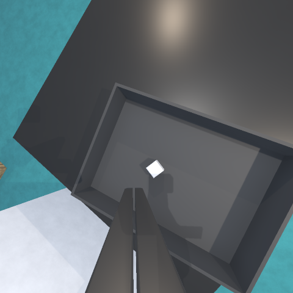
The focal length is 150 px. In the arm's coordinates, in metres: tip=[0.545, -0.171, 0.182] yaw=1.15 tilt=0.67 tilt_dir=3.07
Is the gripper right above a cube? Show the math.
Cube: pixel (155, 168)
Spot straight below the gripper: (162, 161)
Error right in the image ≈ -0.012 m
Error up in the image ≈ -0.012 m
Image right, in the arm's axes = (cos(yaw), sin(yaw)) = (cos(1.15), sin(1.15)) = (0.408, 0.913)
Image up, in the arm's axes = (-sin(yaw), cos(yaw)) = (-0.913, 0.408)
Move = error right × image right + error up × image up = -0.012 × (0.408, 0.913) + (-0.012) × (-0.913, 0.408) = (0.006, -0.016) m
Target = tip + move = (0.545, -0.171) + (0.006, -0.016) = (0.551, -0.187) m
Distance to move = √(0.006² + (-0.016)²) = 0.017 m
Lined up (within 0.02 m)? 0.017 < 0.02, so yes
